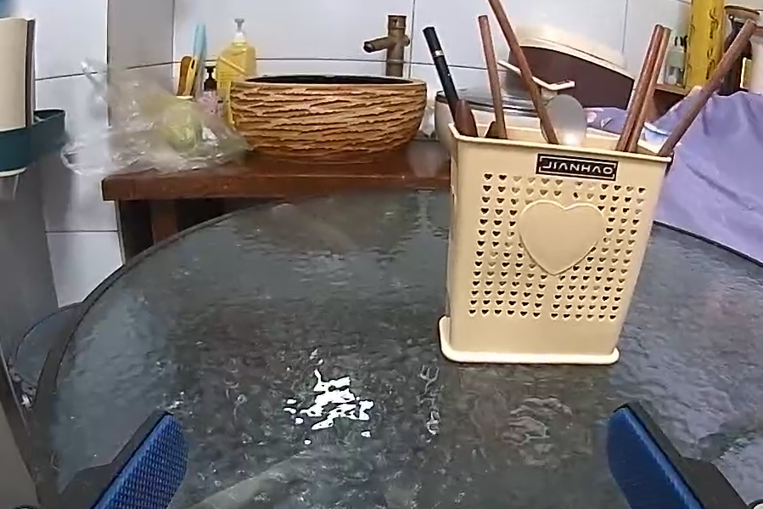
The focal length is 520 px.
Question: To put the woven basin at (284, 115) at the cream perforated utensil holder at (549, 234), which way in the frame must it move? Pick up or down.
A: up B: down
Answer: B

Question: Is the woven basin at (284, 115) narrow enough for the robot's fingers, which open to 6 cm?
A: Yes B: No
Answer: B

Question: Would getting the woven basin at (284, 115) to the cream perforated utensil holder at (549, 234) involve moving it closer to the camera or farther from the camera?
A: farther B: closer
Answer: B

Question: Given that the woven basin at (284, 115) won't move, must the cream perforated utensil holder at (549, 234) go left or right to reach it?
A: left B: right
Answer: A

